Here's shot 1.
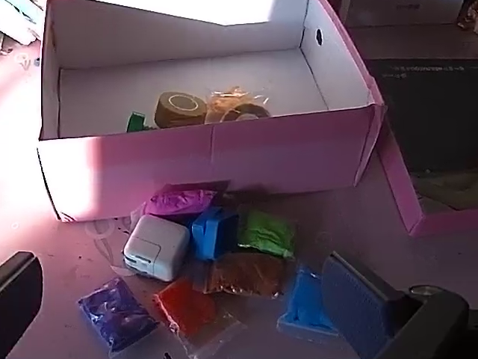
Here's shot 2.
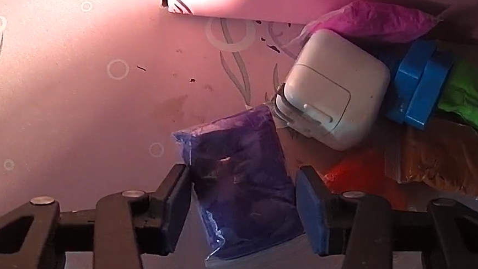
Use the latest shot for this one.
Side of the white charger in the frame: right.
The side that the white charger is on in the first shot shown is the left.
